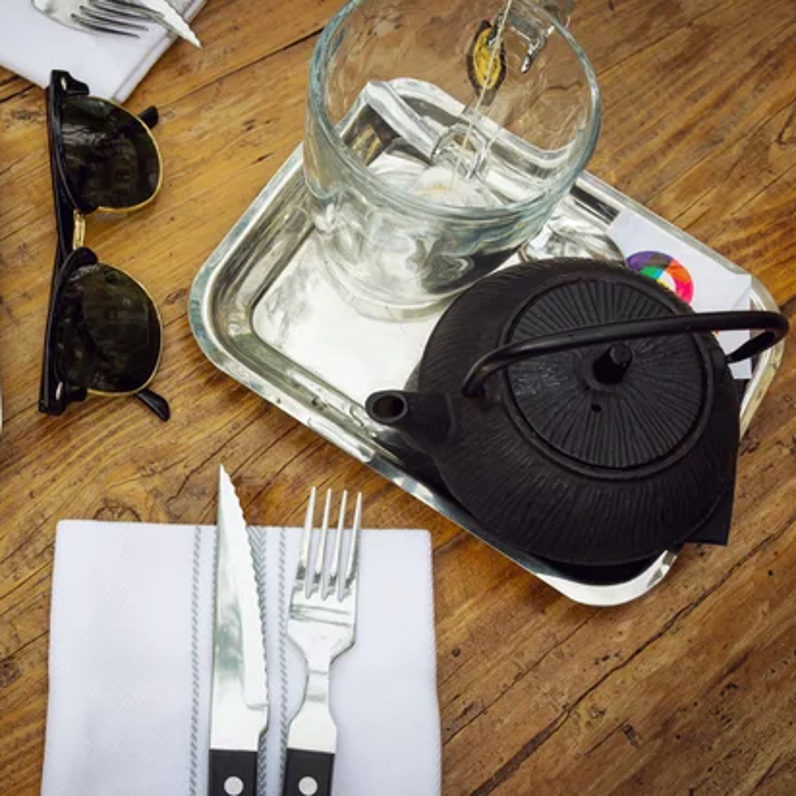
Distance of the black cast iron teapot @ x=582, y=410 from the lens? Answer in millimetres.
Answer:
560 millimetres
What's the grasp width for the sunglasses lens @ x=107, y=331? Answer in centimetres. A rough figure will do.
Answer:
5 centimetres
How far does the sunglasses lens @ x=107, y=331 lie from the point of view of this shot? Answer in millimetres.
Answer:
651 millimetres
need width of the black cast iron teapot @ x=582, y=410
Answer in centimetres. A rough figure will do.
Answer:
13 centimetres
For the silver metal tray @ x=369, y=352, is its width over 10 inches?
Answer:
no
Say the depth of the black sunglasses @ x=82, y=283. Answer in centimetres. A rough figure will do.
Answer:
65 centimetres
